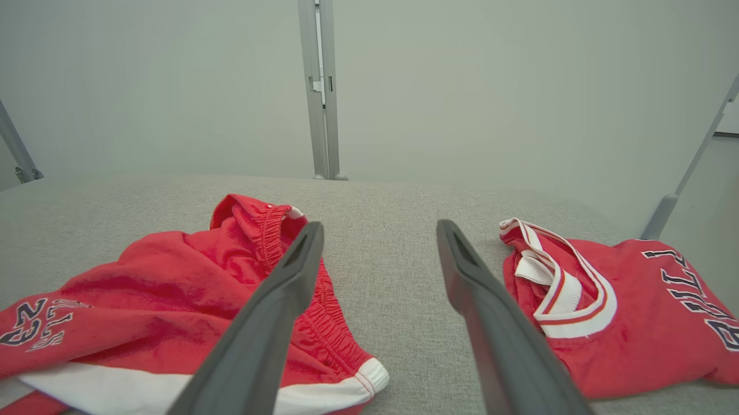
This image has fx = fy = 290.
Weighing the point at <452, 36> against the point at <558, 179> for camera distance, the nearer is the point at <452, 36>.
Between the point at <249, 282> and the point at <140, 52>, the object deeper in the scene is the point at <140, 52>.
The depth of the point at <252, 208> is 26.2 cm.
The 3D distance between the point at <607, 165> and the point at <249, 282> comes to 91.4 cm.
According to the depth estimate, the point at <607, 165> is 74.0 cm from the camera.
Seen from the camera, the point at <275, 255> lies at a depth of 23.4 cm.
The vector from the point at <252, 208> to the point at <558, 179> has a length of 81.9 cm.
